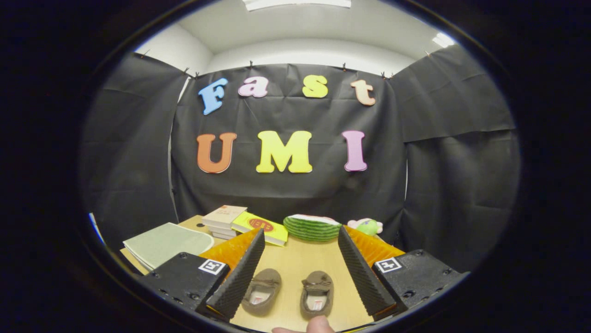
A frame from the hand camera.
[INFO] est. distance the watermelon-slice plush located at 312,228 to the small pink-and-green plush located at 367,226: 10.6 inches.
[INFO] camera depth of pixel 274,250: 23.5 inches.
[INFO] pixel 196,76 distance from lens: 36.8 inches.
